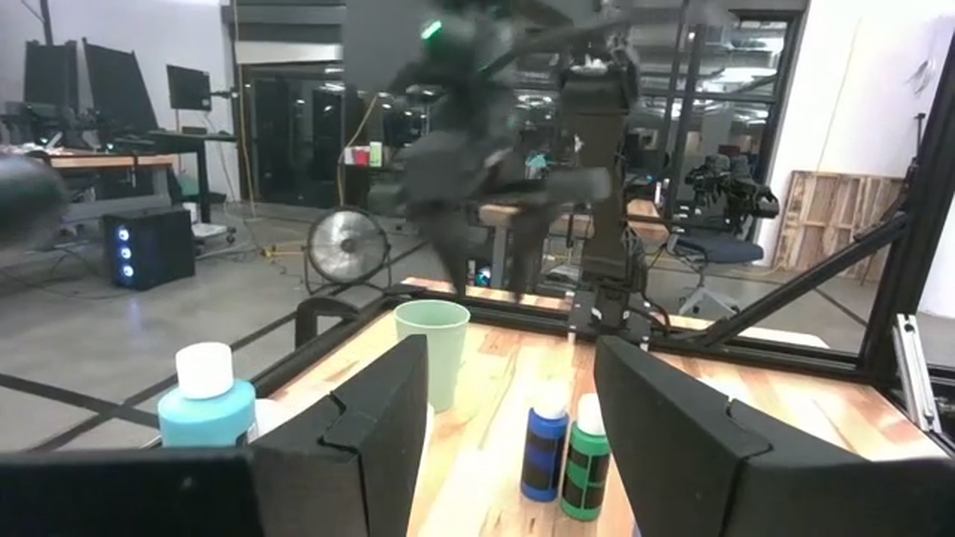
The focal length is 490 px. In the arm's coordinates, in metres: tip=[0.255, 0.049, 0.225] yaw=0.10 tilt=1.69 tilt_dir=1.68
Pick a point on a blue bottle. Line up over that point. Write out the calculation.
Blue bottle: pixel (206, 409)
Where the gripper would land: below the image
Gap right in the image ≈ -0.154 m
Gap up in the image ≈ 0.135 m
Image right, in the arm's axes = (cos(yaw), sin(yaw)) = (cos(0.10), sin(0.10)) = (0.995, 0.100)
Image up, in the arm's axes = (-sin(yaw), cos(yaw)) = (-0.100, 0.995)
Move = gap right * image right + gap up * image up = -0.154 * (0.995, 0.100) + 0.135 * (-0.100, 0.995) = (-0.167, 0.119) m
Goal = tip + move = (0.255, 0.049) + (-0.167, 0.119) = (0.088, 0.168) m
Distance to move = sqrt((-0.167)^2 + 0.119^2) = 0.205 m
Lined up before moving (within 0.02 m)? 0.205 >= 0.02, so no
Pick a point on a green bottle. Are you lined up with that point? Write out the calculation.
Green bottle: pixel (588, 452)
Where the gripper would land: below the image
Gap right in the image ≈ 0.082 m
Gap up in the image ≈ 0.228 m
Image right, in the arm's axes = (cos(yaw), sin(yaw)) = (cos(0.10), sin(0.10)) = (0.995, 0.100)
Image up, in the arm's axes = (-sin(yaw), cos(yaw)) = (-0.100, 0.995)
Move = gap right * image right + gap up * image up = 0.082 * (0.995, 0.100) + 0.228 * (-0.100, 0.995) = (0.059, 0.235) m
Goal = tip + move = (0.255, 0.049) + (0.059, 0.235) = (0.314, 0.284) m
Distance to move = sqrt(0.059^2 + 0.235^2) = 0.242 m
Lined up (within 0.02 m)? 0.242 >= 0.02, so no
